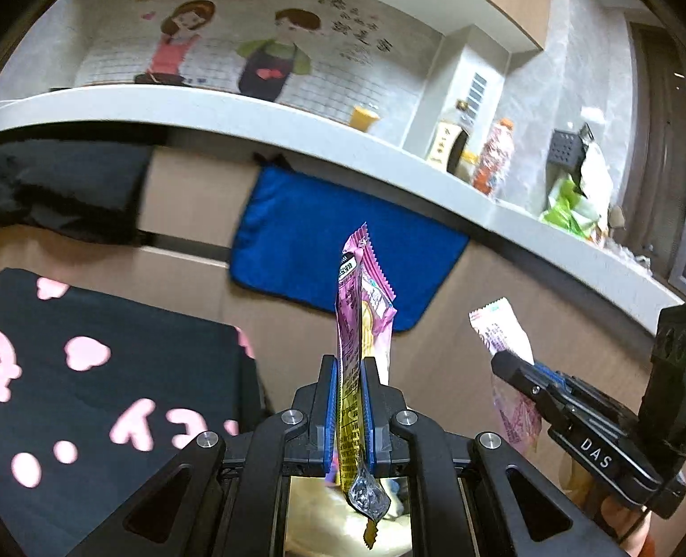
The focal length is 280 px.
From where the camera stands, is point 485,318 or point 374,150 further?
point 374,150

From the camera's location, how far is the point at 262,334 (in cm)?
45.3

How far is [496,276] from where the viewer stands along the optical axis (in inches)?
16.65

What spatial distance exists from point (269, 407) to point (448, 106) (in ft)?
3.147

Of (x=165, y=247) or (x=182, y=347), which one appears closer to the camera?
(x=182, y=347)

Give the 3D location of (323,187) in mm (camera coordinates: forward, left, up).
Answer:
(372, 27, 129)

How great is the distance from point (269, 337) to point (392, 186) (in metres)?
0.321

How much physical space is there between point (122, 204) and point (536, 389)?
0.463 metres

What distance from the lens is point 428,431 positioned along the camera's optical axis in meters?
0.069

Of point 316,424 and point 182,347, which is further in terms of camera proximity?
point 182,347

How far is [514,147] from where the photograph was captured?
2.081ft

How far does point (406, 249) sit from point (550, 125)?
0.619 m

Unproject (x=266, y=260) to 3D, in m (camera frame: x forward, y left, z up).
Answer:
(0.394, 0.112, 0.026)

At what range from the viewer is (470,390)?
41.5 centimetres

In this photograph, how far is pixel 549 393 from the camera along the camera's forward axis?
0.346 feet

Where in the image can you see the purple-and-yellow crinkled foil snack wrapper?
(361, 329)

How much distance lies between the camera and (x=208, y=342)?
1.191 feet

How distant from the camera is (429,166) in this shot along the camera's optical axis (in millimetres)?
371
